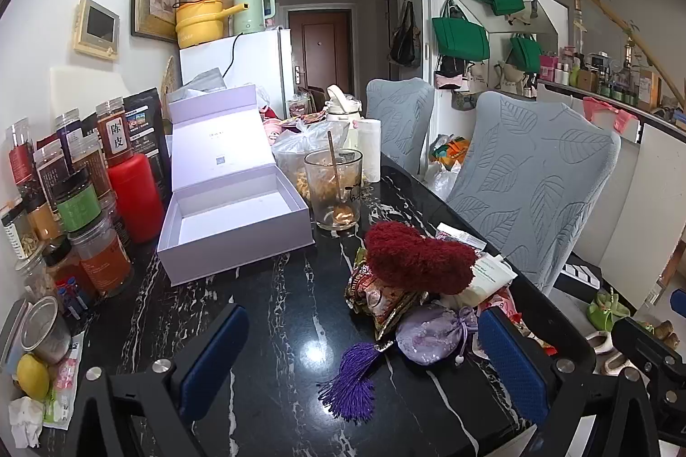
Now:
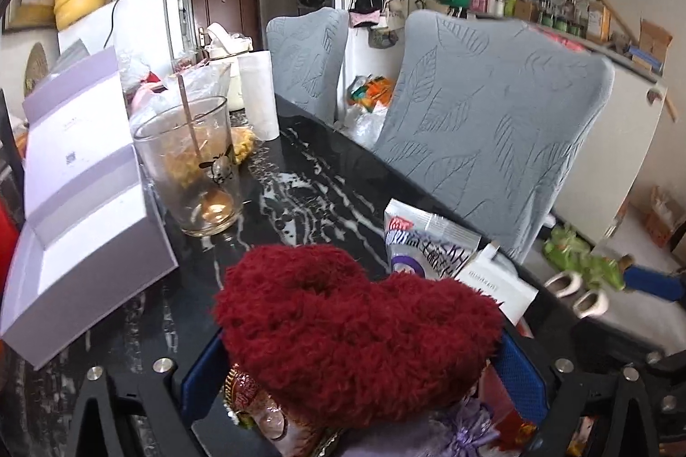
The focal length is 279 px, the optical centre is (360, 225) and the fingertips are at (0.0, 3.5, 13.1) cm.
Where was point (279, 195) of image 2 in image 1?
[381, 216]
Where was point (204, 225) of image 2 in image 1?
[333, 224]
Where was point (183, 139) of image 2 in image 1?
[322, 170]
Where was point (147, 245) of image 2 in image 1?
[299, 226]
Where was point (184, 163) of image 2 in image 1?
[322, 185]
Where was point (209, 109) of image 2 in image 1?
[352, 159]
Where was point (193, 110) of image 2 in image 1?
[335, 155]
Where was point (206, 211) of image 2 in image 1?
[337, 216]
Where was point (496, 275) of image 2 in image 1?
[496, 264]
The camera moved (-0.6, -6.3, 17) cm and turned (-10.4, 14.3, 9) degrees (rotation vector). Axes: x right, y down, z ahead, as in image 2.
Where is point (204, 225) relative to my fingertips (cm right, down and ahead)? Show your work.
Same point in image 1: (333, 224)
Lens distortion: too large to triangulate
Depth by eye ≈ 22.2 cm
Right of the camera ≈ -14.0 cm
Down from the camera ≈ 0.0 cm
Offset = (right, down, depth) - fingertips = (-14.0, 0.0, 22.2) - (0.0, 3.5, 13.1) = (-14.0, -3.5, 9.1) cm
Would the fingertips close on that exact spot? no
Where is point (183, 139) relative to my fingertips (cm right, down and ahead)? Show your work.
Same point in image 1: (322, 170)
Lens distortion: too large to triangulate
Depth by eye ≈ 16.2 cm
Right of the camera ≈ -12.6 cm
Down from the camera ≈ -6.1 cm
Offset = (right, down, depth) - fingertips = (-12.6, -6.1, 16.2) - (0.0, 3.5, 13.1) = (-12.6, -9.6, 3.1) cm
Would the fingertips close on that exact spot? no
